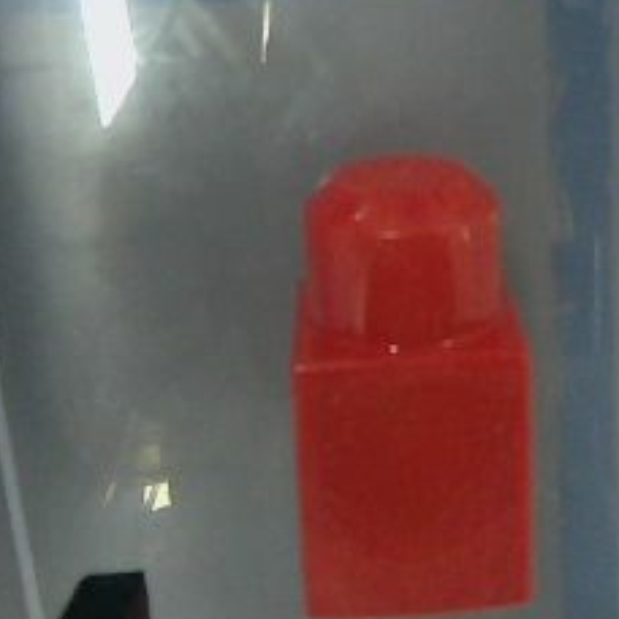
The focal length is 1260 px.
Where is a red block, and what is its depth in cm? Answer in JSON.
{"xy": [411, 354], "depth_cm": 16.0}
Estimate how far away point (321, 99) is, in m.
0.187
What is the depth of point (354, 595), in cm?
16.5
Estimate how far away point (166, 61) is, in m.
0.183
